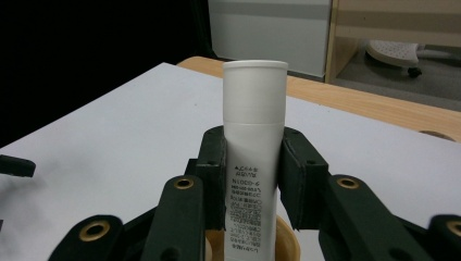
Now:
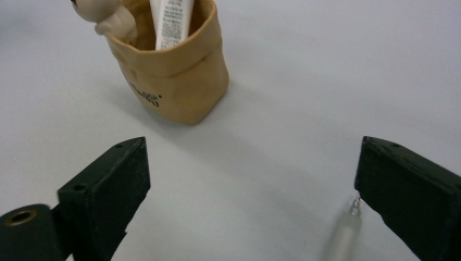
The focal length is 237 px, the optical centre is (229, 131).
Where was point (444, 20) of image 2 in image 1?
out of view
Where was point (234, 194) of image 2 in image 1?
out of view
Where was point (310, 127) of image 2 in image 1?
out of view
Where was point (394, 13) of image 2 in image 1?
[458, 188]
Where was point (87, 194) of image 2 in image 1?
on the gripper
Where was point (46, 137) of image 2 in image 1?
out of view
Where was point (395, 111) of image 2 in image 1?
out of view
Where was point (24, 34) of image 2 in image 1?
[81, 184]
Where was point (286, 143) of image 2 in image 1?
out of view
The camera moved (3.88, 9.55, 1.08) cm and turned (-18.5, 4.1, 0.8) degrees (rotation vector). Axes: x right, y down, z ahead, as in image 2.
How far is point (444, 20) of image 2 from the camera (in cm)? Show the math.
In image 1: out of view, so can't triangulate
Depth ≈ 22.8 cm
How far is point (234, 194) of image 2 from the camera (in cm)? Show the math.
In image 1: out of view, so can't triangulate
Depth ≈ 16.1 cm
